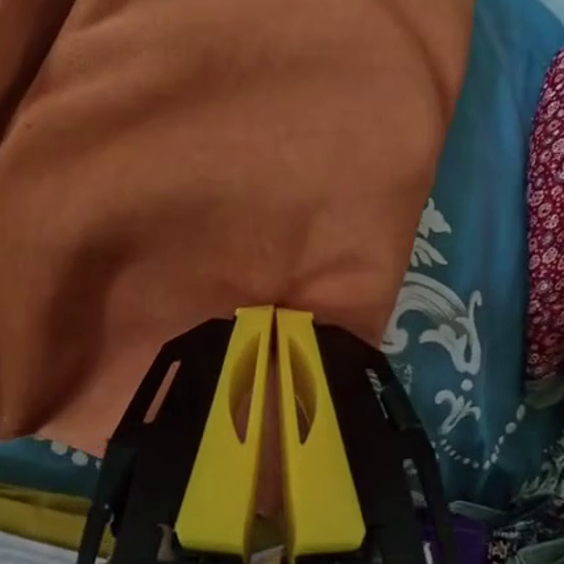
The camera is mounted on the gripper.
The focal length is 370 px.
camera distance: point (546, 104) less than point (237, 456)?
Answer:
No.
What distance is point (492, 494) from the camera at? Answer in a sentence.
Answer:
Point (492, 494) sits about 22.6 cm away.
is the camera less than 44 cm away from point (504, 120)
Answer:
Yes.
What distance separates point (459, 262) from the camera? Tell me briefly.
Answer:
19.2 cm from the camera.
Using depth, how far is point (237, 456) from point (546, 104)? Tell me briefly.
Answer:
roughly 26.7 cm
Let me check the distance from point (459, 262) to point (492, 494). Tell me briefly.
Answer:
18.5 cm or so.
